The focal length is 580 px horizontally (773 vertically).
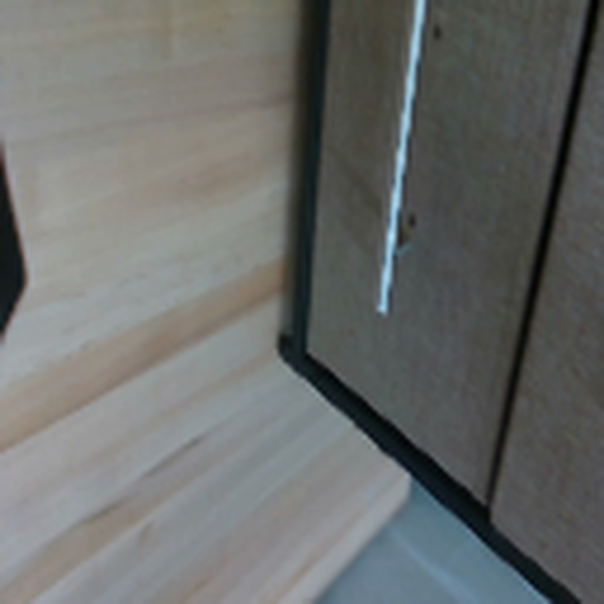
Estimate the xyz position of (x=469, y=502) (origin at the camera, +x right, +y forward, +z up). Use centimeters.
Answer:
(13.6, 47.7, -12.3)

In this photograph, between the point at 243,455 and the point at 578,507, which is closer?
the point at 578,507

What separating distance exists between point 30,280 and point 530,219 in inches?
13.04

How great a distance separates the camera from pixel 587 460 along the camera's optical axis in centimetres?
38.7

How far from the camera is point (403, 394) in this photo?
49.2cm

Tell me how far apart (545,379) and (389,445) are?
0.523ft

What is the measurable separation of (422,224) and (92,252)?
0.797ft

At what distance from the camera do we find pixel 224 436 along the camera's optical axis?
0.556 m

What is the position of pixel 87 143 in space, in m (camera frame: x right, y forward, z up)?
(-0.143, 0.391, 0.078)

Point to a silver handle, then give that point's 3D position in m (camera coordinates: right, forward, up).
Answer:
(398, 167), at (0.072, 0.439, 0.075)

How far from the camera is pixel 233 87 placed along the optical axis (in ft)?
1.521

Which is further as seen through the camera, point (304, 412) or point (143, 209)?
point (304, 412)

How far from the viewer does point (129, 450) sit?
1.579 feet

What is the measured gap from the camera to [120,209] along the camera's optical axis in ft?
1.377

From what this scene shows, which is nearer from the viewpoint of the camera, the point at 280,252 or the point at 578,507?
the point at 578,507

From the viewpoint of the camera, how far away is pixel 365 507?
798mm

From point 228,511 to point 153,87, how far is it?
0.326 metres

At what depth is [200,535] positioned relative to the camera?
0.568m
